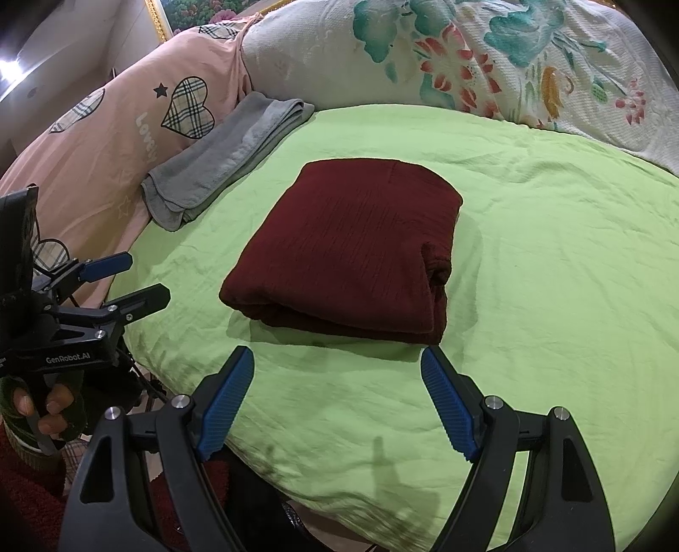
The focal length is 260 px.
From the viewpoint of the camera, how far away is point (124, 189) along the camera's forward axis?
451mm

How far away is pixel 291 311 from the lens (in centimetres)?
26.5

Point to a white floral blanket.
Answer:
[488, 60]

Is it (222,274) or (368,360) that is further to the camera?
(222,274)

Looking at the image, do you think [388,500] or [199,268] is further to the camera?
[199,268]

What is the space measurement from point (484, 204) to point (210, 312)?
40.6 cm

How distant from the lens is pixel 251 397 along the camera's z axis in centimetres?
23.5

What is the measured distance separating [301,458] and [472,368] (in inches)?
6.81

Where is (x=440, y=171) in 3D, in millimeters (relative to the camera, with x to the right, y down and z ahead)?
(168, -184, 388)

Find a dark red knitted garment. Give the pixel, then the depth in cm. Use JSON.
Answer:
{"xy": [352, 246], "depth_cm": 24.0}

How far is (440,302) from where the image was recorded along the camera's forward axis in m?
0.23

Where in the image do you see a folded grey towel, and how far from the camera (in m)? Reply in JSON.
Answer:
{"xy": [229, 157], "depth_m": 0.547}

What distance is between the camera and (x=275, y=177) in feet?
1.64

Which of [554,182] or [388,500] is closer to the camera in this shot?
[388,500]

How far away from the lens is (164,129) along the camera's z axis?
49.1 cm

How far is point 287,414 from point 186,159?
68.9cm

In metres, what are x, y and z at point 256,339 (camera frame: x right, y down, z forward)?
(-0.090, 0.063, 0.271)

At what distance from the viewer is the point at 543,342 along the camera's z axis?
0.19 m

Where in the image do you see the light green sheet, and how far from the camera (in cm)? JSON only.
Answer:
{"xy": [552, 263], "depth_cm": 22.9}

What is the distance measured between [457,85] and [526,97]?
0.521 feet

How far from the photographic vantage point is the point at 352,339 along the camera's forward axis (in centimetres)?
24.7
